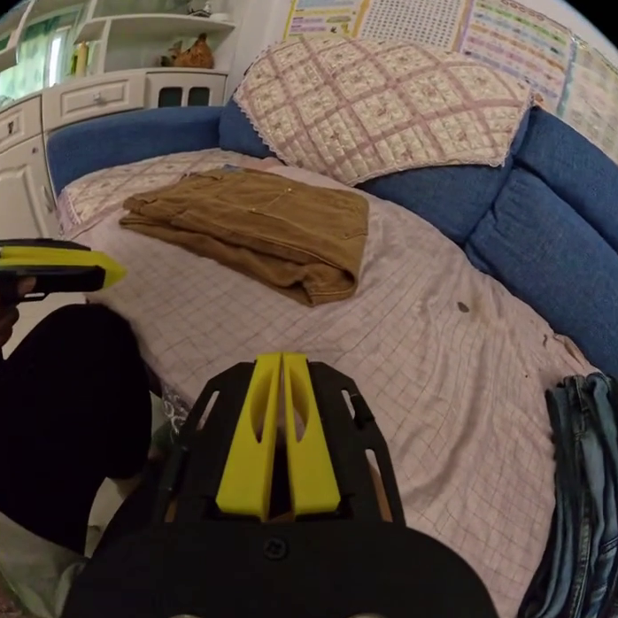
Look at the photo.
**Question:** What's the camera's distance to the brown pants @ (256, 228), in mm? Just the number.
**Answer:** 673

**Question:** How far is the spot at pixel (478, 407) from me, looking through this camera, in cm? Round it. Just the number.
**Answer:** 43

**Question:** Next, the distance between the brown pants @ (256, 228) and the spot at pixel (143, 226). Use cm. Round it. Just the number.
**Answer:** 36

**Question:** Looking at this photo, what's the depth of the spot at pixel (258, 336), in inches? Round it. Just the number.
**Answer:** 17

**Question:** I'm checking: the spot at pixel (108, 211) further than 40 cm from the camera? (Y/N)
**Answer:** Y.

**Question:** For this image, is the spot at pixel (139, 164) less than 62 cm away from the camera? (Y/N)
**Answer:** N.

